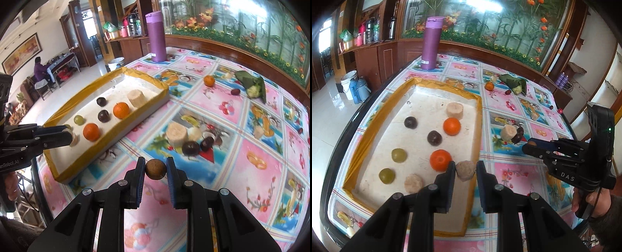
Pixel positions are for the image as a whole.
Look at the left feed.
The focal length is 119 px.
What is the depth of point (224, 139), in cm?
18.6
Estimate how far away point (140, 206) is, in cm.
14.0
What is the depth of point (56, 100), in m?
2.03
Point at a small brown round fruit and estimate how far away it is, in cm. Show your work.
Pixel: (156, 169)
Edges: (156, 158), (156, 180)
Size in the image = 180 − 158 = 22 px
Actual size ≈ 2.1 cm
Distance from the camera = focal length × actual size / size in the image = 119 × 2.1 / 22 = 11.4 cm
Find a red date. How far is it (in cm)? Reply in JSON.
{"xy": [235, 91], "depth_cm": 25.0}
